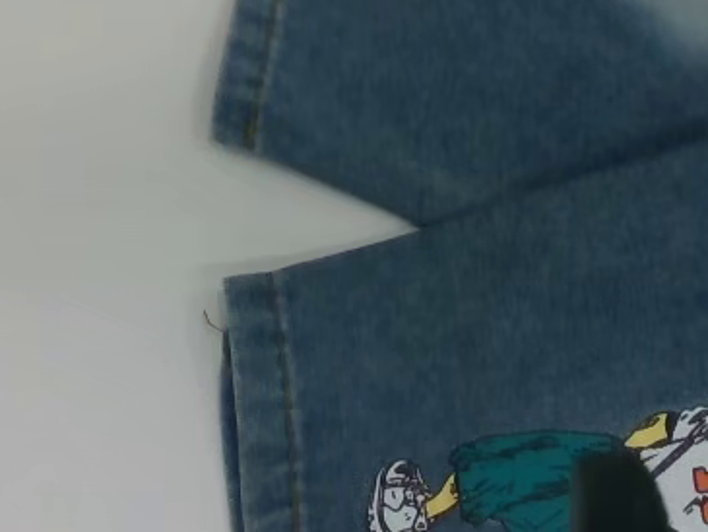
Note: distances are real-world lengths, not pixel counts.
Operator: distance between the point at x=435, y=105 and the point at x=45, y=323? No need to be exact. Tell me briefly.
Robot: About 13 cm apart.
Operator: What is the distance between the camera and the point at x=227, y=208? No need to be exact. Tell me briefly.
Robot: 36 cm, roughly.
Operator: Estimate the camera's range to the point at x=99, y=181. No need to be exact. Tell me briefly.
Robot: About 36 cm from the camera.
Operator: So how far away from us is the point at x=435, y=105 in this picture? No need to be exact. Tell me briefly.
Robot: 37 cm or so.
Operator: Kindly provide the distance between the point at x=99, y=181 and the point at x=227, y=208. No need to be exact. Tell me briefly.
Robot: Somewhere around 4 cm.
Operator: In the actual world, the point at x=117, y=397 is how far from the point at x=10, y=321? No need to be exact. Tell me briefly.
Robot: 4 cm or so.
